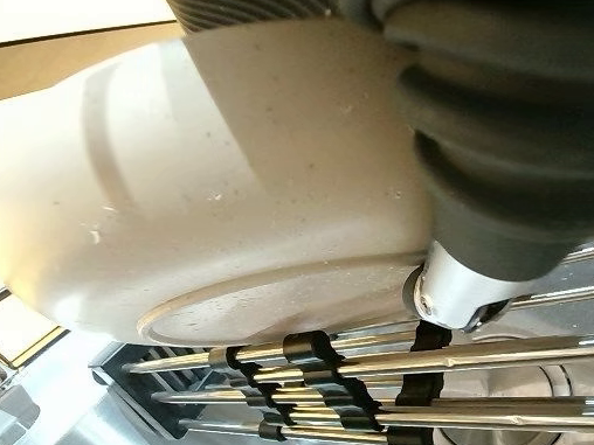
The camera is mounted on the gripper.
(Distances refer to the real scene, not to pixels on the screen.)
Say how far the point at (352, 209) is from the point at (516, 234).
Approx. 0.034 m
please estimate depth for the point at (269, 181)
Approx. 0.082 m
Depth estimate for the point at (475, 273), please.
Approx. 0.081 m
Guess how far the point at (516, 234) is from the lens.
Approx. 0.064 m
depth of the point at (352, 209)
Approx. 0.084 m
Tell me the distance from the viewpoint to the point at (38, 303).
Approx. 0.112 m
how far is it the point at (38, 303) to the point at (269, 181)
Approx. 0.081 m
